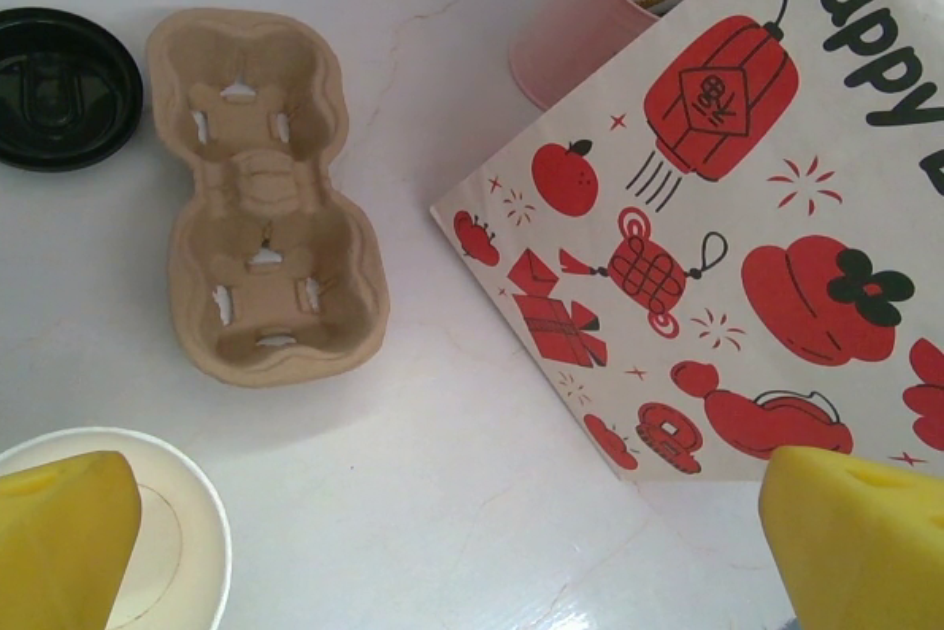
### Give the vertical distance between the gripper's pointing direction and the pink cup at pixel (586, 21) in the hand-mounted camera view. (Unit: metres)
up 0.031 metres

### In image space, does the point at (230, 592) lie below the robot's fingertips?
yes

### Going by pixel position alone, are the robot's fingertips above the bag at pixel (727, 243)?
no

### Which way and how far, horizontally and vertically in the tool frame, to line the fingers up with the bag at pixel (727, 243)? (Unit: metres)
right 0.111 metres; down 0.031 metres

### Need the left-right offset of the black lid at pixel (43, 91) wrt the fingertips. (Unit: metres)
left 0.215 metres

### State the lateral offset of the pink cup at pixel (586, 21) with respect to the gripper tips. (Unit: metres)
right 0.092 metres

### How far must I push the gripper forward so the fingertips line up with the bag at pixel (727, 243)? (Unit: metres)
0.152 metres

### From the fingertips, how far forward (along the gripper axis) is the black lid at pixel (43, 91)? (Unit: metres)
0.265 metres

